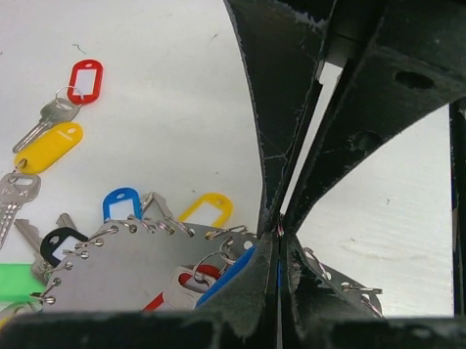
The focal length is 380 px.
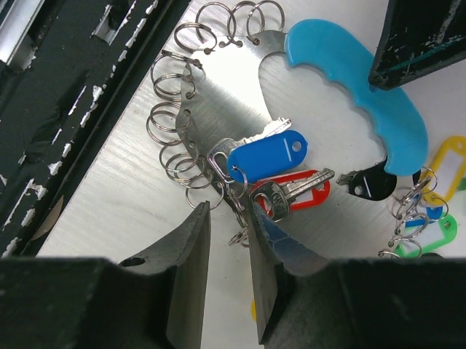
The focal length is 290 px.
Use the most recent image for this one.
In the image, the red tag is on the right.
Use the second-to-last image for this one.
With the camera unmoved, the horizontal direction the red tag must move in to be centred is right.
